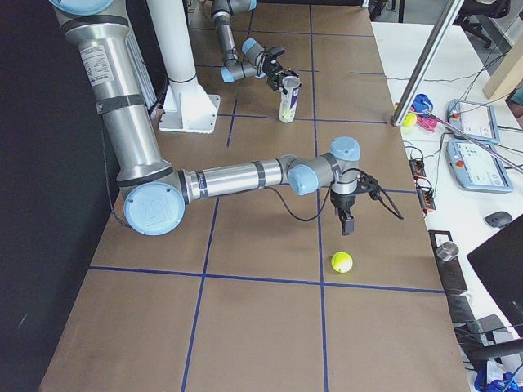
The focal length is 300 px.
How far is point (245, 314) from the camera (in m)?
0.95
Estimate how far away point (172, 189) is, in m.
0.61
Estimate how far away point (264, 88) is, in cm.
160.4
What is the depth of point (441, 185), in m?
1.36
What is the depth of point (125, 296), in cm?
97.9
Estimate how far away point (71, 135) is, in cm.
100.9
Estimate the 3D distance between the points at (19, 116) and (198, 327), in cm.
76.4
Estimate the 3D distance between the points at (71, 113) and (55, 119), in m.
0.08
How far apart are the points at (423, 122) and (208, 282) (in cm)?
134.5
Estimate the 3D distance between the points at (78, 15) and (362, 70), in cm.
152.5
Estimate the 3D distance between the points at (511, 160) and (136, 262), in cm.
171.0
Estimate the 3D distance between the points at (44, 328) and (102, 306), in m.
0.22
